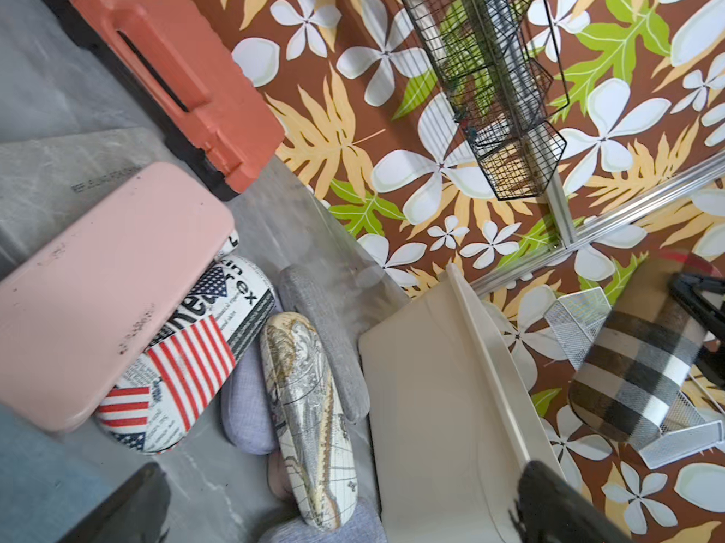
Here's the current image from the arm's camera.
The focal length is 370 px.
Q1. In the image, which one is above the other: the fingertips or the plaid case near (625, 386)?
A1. the plaid case near (625, 386)

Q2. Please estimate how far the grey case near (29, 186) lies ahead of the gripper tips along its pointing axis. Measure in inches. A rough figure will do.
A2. 6 inches

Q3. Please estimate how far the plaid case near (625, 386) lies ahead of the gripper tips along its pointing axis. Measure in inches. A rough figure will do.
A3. 6 inches

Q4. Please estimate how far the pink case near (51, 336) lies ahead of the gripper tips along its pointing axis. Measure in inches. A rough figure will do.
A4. 3 inches

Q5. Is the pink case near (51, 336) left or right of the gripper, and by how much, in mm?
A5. 141 millimeters to the left

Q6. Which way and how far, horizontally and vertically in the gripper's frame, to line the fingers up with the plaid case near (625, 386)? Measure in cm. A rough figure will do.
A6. 21 centimeters to the right, 11 centimeters down

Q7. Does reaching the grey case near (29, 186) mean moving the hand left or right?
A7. left

